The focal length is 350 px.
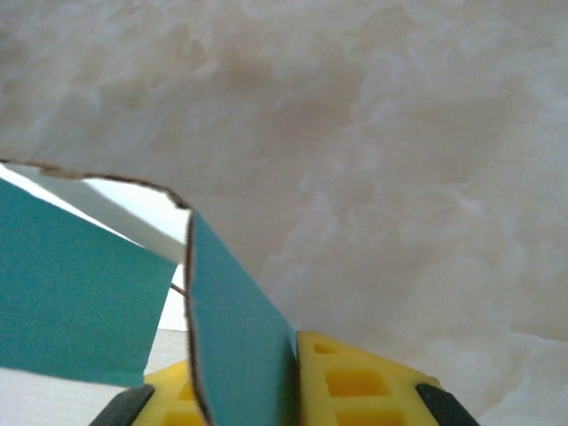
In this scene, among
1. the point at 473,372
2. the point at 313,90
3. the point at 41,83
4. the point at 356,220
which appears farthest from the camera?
the point at 41,83

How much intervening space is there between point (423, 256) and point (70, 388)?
18.4cm

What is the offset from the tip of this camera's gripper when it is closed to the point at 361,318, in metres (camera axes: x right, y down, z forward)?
(0.033, 0.009, 0.058)

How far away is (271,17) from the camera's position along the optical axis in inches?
8.29

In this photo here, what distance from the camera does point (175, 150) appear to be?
200 millimetres

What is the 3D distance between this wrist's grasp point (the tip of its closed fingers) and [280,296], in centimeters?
7.0

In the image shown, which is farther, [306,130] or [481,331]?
[306,130]

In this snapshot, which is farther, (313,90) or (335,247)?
(313,90)

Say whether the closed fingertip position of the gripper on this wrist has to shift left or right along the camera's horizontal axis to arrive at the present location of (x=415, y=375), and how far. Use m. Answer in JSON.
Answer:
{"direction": "right", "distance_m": 0.025}

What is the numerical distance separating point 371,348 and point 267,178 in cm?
9.4

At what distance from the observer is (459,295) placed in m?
0.145

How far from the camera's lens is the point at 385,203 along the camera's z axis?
16.3 centimetres

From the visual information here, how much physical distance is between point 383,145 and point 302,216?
2.10 inches

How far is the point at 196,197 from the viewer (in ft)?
0.616

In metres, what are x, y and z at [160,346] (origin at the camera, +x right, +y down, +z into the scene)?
(-0.060, 0.063, 0.169)

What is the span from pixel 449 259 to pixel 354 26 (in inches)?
5.38

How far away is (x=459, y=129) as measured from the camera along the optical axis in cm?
16.4

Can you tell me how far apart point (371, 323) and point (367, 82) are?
121 mm

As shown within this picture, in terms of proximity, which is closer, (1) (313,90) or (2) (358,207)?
(2) (358,207)

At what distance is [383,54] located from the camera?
0.185 metres

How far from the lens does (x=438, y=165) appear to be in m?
0.162

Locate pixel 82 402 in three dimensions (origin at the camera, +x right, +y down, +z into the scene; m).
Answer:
(-0.100, 0.092, 0.171)

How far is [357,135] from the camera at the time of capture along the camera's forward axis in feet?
0.577

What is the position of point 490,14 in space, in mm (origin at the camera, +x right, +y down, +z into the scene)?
(105, -103, 177)

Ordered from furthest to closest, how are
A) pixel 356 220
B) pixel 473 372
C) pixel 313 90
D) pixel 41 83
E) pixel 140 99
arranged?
pixel 41 83
pixel 140 99
pixel 313 90
pixel 356 220
pixel 473 372

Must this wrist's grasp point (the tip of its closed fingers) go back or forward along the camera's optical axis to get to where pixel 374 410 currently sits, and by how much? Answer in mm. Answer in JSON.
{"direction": "back", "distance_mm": 35}

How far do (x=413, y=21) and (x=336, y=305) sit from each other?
0.155 meters
